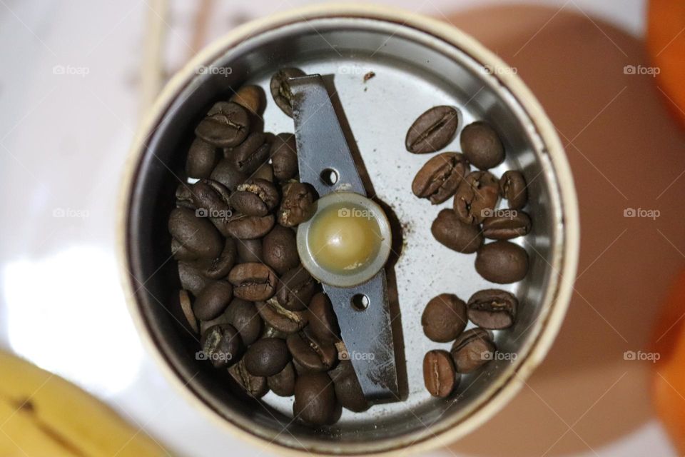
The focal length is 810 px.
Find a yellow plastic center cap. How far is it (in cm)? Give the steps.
Pixel: (344, 240)
Edges: (317, 278), (371, 201)
Apparent span = √((371 − 317)² + (278 − 201)²) = 94 px
Actual span ≈ 1.7 cm
Depth = focal length × actual span / apparent span = 810 × 1.7 / 94 = 14.6 cm
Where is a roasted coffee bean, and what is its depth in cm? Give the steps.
Pixel: (440, 177)
Edges: (416, 196), (464, 157)
Apparent span = √((464 − 416)² + (196 − 157)²) = 62 px
Actual span ≈ 1.2 cm
Depth = focal length × actual span / apparent span = 810 × 1.2 / 62 = 15.7 cm
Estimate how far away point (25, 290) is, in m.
0.171
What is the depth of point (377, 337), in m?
0.148
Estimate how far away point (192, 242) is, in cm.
14.7
